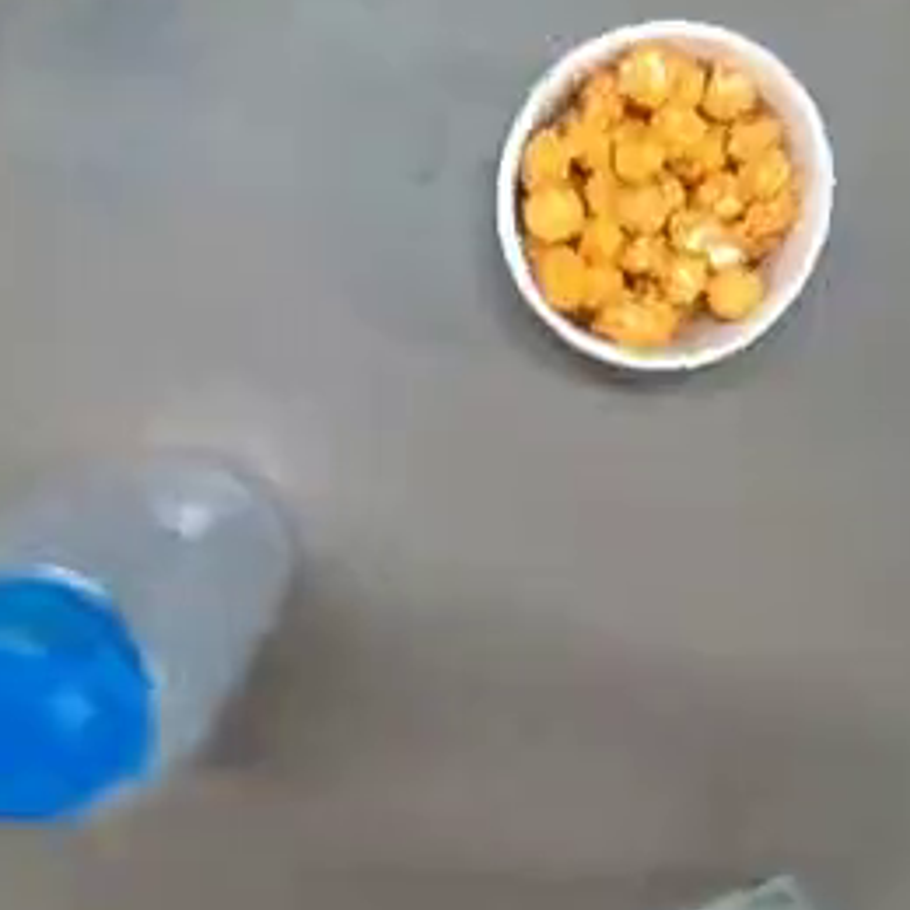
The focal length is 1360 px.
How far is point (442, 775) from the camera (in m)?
0.593
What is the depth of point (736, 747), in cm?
58.4
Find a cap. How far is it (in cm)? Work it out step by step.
Pixel: (26, 694)
Edges: (24, 575), (24, 820)
Apparent span = 820 - 575 = 245 px
Actual span ≈ 6.2 cm
Distance = focal length · actual span / apparent span = 1360 · 6.2 / 245 = 34.4 cm
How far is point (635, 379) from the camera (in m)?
0.551
